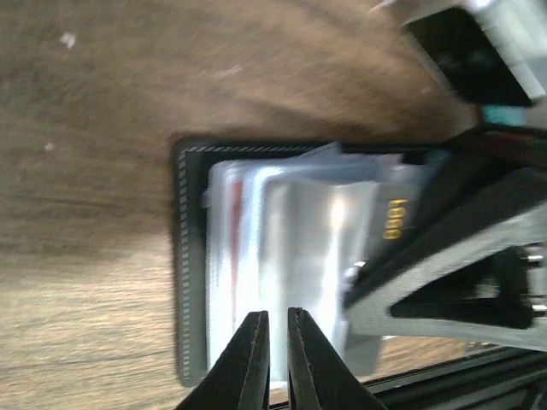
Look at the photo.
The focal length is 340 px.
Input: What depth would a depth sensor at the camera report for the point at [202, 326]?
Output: I'd estimate 5.4 in.
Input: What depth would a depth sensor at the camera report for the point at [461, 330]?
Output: I'd estimate 4.7 in.
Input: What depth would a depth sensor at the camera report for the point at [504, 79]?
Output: I'd estimate 4.4 in.
